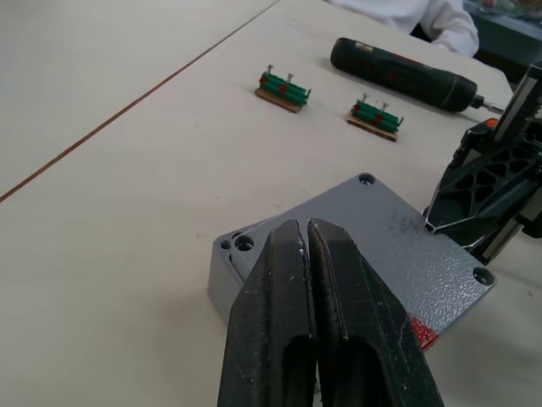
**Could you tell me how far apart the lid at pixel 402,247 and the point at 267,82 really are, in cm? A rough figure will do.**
22 centimeters

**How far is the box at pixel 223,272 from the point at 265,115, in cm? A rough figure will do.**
19 centimeters

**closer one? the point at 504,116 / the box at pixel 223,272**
the box at pixel 223,272

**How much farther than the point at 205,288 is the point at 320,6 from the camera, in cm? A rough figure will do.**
40 centimeters

